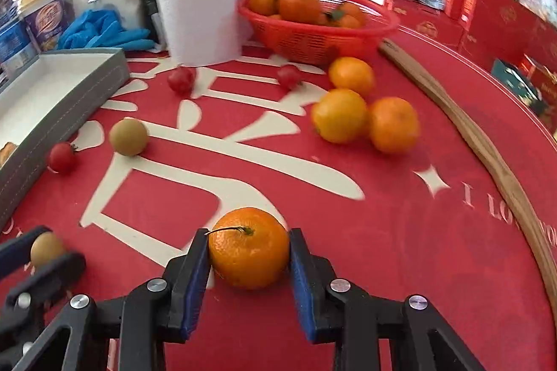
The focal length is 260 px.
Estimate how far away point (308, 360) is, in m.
0.092
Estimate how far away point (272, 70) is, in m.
0.231
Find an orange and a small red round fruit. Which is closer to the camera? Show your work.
Orange: pixel (250, 256), depth ≈ 9.7 cm
Small red round fruit: pixel (61, 157), depth ≈ 15.8 cm
Comparison: 9.7 < 15.8
Closer: orange
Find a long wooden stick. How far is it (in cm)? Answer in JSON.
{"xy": [474, 136], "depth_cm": 15.9}
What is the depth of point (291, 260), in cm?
10.3
